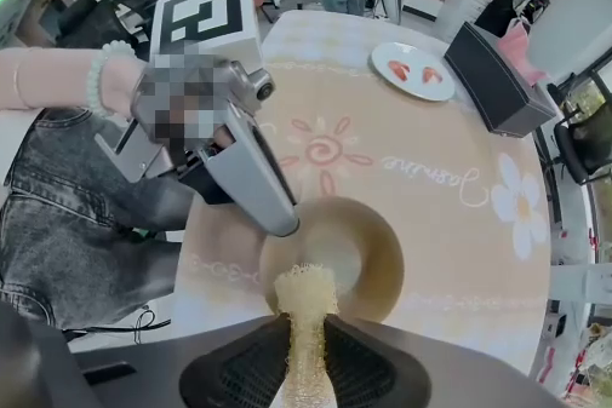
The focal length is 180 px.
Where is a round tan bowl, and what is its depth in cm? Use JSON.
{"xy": [359, 256], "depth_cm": 18.4}
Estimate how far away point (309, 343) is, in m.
0.098
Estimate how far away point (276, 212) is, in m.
0.135
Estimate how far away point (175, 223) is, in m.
0.373
